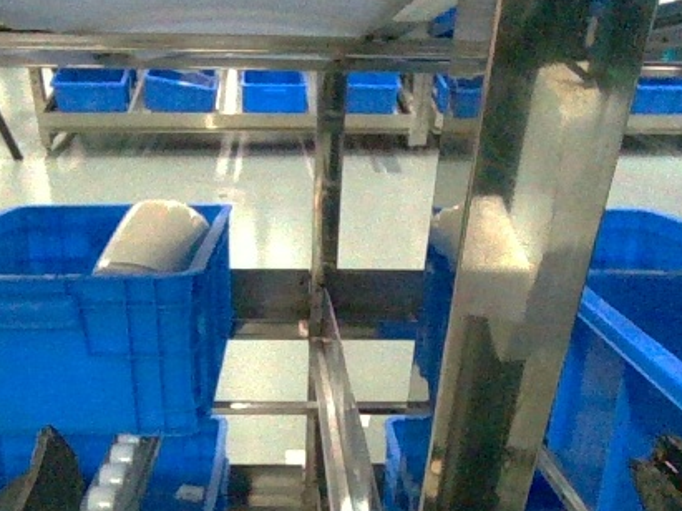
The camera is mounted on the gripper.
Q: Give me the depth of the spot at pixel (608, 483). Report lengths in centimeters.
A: 49.8
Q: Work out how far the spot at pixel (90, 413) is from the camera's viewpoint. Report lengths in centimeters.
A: 62.3
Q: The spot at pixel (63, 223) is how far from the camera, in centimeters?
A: 99.6
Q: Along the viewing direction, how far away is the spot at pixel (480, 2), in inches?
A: 6.9
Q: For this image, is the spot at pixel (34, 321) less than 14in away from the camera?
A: nope
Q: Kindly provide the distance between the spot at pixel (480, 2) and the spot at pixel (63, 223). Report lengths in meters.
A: 0.937
